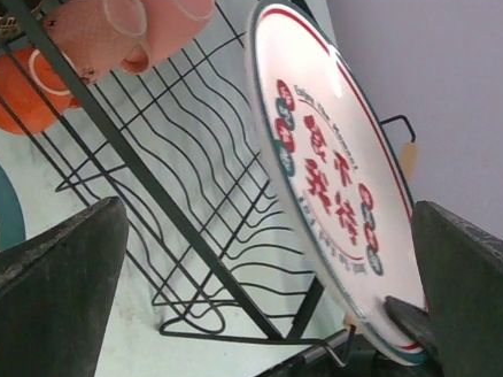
1. Should the gripper head left in the camera's view if it wants to get sideways closer to the orange cup at (12, 86)?
yes
2. To close the sideways distance to the orange cup at (12, 86), should the arm shift right or left as seen by the wrist camera?
left
